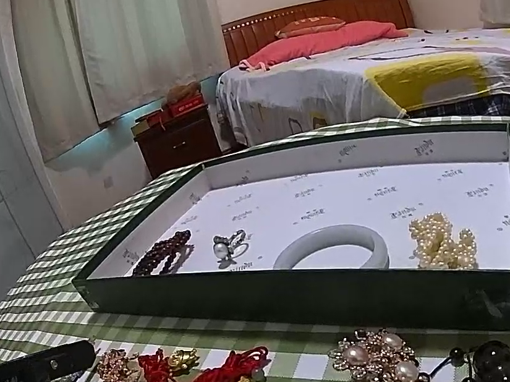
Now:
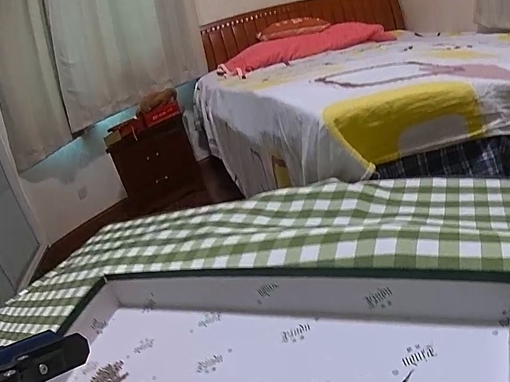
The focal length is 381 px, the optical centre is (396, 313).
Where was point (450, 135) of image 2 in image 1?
[462, 92]
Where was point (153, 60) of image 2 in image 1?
[177, 57]
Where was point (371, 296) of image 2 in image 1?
[417, 147]
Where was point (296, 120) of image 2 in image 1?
[341, 81]
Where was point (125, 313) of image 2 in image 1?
[217, 190]
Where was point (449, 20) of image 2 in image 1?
[456, 18]
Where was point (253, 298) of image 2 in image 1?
[335, 158]
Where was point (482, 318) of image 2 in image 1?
[491, 157]
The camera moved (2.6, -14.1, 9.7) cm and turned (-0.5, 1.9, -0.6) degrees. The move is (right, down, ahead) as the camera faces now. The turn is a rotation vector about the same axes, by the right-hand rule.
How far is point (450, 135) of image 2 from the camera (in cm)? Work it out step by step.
In image 1: (462, 92)
Lens distortion: too large to triangulate
Depth ≈ 46.1 cm
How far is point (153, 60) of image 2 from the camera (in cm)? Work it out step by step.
In image 1: (177, 57)
Lens distortion: too large to triangulate
Depth ≈ 146.5 cm
